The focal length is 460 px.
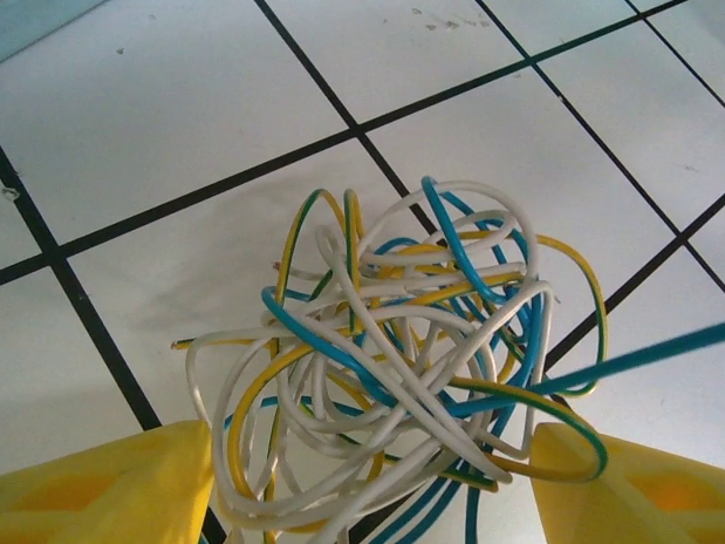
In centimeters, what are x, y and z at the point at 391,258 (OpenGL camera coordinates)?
(0.7, 0.3, -11.0)

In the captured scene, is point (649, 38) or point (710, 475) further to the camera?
point (649, 38)

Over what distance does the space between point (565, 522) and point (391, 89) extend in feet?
0.489

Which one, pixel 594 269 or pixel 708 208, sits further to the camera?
pixel 708 208

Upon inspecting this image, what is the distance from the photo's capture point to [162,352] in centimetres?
11.6

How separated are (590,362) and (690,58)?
0.202m

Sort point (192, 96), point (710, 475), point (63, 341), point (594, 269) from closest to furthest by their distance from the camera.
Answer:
point (710, 475)
point (63, 341)
point (192, 96)
point (594, 269)

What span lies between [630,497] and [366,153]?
125 mm

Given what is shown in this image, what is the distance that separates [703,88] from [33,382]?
31.3cm

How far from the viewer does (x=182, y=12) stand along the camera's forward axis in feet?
0.523

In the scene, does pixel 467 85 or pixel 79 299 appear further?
pixel 467 85

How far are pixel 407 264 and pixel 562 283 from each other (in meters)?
0.080

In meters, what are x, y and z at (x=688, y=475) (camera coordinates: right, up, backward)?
(0.050, -0.031, -0.070)

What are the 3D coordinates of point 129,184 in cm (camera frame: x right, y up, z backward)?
(-6.6, 2.5, -13.0)

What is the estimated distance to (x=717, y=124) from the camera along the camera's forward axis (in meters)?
0.231

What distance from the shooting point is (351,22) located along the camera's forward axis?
0.182 metres

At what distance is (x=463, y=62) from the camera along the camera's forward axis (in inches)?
7.58

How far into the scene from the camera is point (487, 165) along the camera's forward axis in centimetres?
17.3

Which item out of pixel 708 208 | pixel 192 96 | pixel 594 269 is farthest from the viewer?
pixel 708 208

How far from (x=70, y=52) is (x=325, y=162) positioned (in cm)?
8.4

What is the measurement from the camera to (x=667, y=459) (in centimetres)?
7.3

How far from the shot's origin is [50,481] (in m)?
0.069

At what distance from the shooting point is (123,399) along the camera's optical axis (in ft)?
0.359
